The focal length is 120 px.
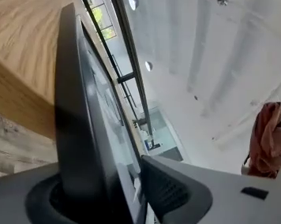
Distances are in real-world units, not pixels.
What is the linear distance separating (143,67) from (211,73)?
4816 mm

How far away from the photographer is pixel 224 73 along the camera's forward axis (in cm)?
333.5

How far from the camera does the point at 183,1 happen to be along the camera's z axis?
10.020 ft

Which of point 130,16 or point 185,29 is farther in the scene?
point 130,16

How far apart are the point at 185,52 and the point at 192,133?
13.049 feet

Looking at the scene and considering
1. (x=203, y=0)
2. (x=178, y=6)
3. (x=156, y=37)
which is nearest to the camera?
(x=203, y=0)

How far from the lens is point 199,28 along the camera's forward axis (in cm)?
328.7

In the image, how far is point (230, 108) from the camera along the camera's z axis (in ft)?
12.21

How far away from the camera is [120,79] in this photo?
128.5cm

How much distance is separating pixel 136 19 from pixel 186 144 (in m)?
7.95

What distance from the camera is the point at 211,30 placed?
2940 millimetres

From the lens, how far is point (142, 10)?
5.18m

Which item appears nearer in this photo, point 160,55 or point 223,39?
point 223,39

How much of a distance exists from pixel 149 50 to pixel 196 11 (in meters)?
4.27

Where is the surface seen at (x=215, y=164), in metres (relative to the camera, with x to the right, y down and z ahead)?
(3.682, 2.558, 5.330)

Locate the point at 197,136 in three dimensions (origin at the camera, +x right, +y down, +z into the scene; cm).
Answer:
(288.8, 128.7, 600.3)

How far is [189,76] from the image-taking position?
5287 mm

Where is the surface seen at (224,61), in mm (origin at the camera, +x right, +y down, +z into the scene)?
(2560, -1406, 3114)

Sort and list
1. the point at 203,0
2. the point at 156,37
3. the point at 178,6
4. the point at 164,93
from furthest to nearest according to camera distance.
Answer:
the point at 164,93
the point at 156,37
the point at 178,6
the point at 203,0

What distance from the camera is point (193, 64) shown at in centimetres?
460.1

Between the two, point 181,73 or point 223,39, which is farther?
point 181,73

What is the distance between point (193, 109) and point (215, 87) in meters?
2.08

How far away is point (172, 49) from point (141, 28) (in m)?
2.72
